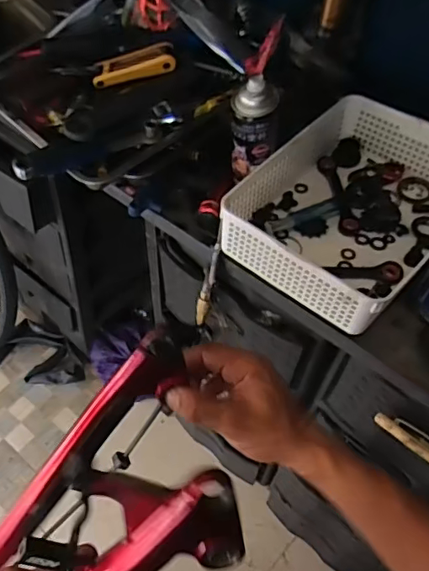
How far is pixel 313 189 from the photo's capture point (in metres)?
0.867

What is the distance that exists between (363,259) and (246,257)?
0.537ft

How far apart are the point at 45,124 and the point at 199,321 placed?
39.4 cm

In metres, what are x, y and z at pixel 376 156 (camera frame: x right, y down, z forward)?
(0.247, -0.193, 0.907)

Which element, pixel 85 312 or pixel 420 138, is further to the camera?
pixel 85 312

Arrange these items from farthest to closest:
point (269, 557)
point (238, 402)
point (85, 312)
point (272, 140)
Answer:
point (85, 312) → point (269, 557) → point (272, 140) → point (238, 402)

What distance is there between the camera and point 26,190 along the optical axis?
1.093m

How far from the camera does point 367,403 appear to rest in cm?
82.1

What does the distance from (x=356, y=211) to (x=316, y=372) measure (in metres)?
0.257

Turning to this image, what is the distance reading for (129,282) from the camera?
5.218 feet

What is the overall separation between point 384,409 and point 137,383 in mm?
493

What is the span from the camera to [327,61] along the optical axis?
93.6cm

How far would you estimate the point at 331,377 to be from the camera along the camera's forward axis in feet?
2.901

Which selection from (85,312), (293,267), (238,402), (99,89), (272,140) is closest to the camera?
(238,402)

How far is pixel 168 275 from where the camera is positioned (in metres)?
0.961

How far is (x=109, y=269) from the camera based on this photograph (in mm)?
1547

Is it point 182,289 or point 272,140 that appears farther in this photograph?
point 182,289

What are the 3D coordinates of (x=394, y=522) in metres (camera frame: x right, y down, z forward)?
(0.135, 0.179, 0.400)

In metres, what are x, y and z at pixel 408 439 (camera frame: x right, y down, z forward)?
(0.271, 0.219, 0.765)

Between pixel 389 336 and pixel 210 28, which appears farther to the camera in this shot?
pixel 210 28

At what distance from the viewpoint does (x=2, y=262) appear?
134.5 centimetres

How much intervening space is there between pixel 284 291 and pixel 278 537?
3.027ft

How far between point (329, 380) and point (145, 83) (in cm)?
56.4
